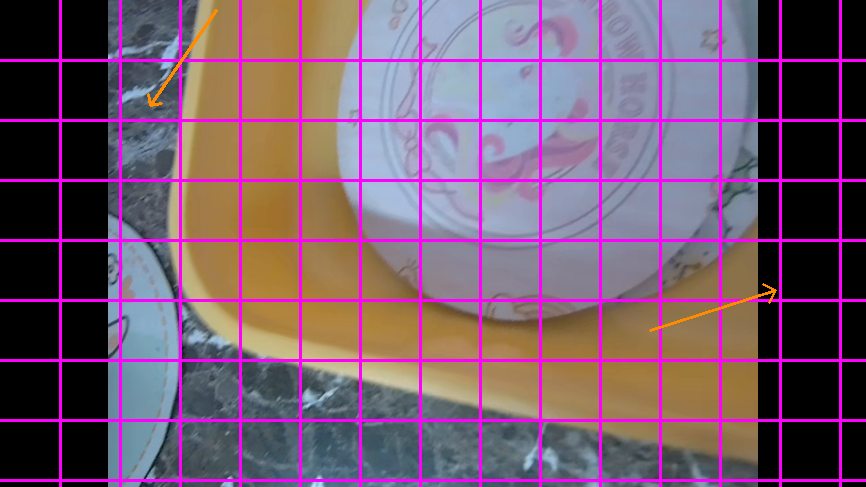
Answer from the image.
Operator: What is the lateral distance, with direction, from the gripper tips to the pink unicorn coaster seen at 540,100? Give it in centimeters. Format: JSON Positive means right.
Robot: {"right_cm": 3.8}
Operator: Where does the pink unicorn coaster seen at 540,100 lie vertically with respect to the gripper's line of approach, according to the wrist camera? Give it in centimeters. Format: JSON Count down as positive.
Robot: {"down_cm": -4.5}
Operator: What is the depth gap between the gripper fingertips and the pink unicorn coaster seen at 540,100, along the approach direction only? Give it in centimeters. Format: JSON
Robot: {"result_cm": 13.6}
